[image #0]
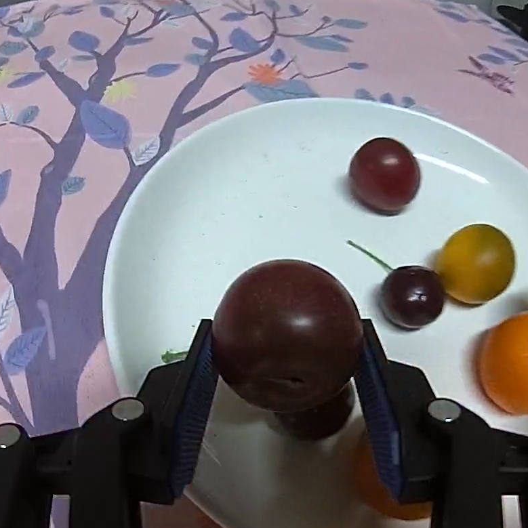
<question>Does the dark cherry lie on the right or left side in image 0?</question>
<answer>right</answer>
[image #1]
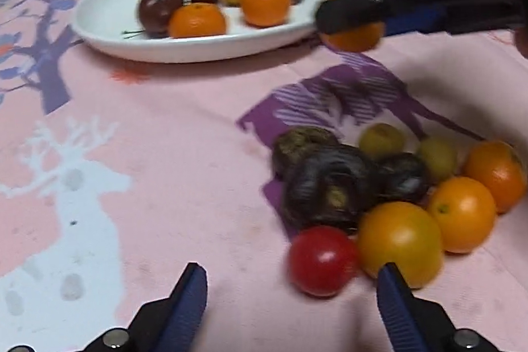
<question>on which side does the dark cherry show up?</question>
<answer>left</answer>
